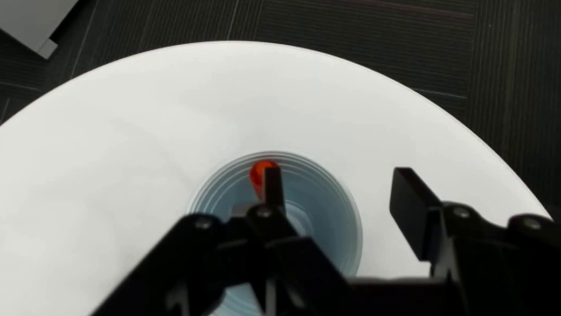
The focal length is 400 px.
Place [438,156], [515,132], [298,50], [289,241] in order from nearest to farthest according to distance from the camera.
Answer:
1. [289,241]
2. [438,156]
3. [298,50]
4. [515,132]

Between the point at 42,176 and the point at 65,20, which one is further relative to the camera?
the point at 65,20

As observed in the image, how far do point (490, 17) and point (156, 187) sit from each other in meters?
1.132

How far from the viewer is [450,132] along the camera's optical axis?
331mm

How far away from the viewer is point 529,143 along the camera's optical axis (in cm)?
104.9

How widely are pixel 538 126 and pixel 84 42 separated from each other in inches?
50.84

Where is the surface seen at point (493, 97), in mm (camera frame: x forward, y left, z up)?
(1078, -567, 163)

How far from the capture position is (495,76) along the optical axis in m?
1.089

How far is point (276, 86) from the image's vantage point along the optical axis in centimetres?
34.9

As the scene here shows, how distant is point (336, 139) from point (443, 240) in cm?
22.6

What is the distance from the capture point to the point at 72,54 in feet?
3.777

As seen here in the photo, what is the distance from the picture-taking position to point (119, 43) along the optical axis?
3.793ft

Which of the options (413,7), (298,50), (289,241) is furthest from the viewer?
(413,7)

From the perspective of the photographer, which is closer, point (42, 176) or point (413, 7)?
point (42, 176)

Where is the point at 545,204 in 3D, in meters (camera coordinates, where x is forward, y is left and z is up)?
(1.016, -0.658, -0.115)

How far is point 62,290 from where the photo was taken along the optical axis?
323mm

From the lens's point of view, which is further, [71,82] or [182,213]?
[71,82]

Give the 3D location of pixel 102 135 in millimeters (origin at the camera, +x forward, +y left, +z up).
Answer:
(348, 160, 20)

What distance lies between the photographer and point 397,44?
44.05 inches

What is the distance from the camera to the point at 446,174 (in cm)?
32.5

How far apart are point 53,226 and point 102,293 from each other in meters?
0.073

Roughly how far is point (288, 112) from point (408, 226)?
0.208m

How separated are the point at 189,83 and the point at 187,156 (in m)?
0.067
